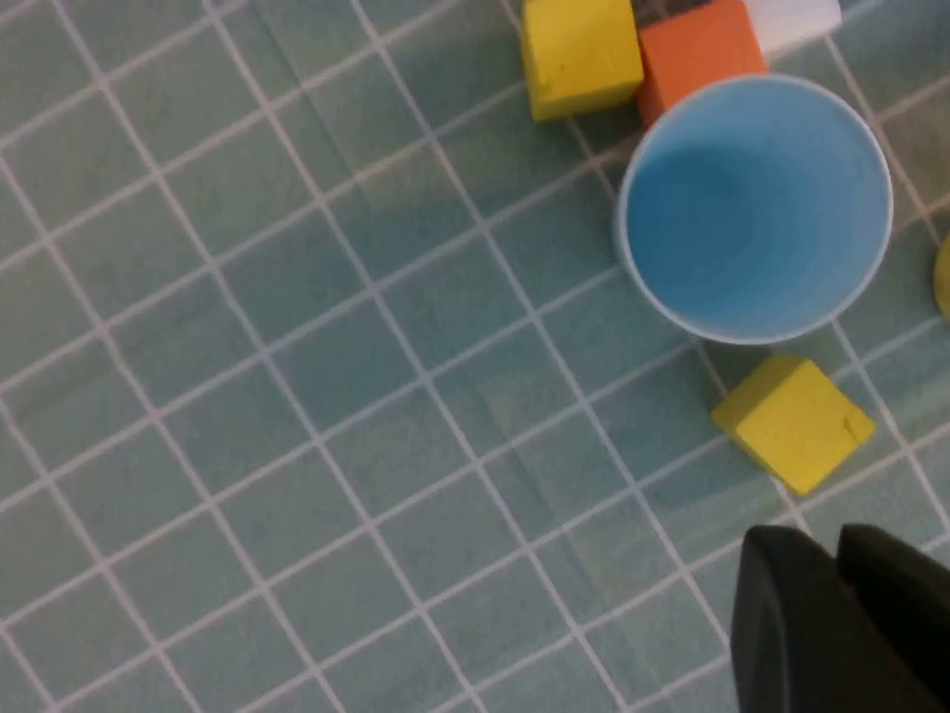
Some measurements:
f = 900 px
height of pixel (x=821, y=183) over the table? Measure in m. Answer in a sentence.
Pixel (x=821, y=183) is 0.051 m above the table.
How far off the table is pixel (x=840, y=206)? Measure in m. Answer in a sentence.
Measured up from the table, pixel (x=840, y=206) is at 0.058 m.
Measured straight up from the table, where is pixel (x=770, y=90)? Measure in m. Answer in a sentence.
Pixel (x=770, y=90) is 0.071 m above the table.
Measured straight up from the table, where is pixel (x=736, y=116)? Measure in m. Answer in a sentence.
Relative to the table, the height of pixel (x=736, y=116) is 0.047 m.
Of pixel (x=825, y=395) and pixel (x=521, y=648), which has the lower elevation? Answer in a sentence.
Of pixel (x=825, y=395) and pixel (x=521, y=648), pixel (x=521, y=648) is lower.
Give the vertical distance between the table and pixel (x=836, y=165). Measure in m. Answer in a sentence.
Pixel (x=836, y=165) is 0.060 m above the table.
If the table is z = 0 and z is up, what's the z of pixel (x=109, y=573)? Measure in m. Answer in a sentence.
Measured up from the table, pixel (x=109, y=573) is at 0.000 m.
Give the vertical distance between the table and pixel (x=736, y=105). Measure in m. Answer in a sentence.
Measured up from the table, pixel (x=736, y=105) is at 0.056 m.
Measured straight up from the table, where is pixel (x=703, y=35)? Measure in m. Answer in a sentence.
Pixel (x=703, y=35) is 0.036 m above the table.
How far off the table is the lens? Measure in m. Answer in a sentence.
The camera is 0.339 m above the table.
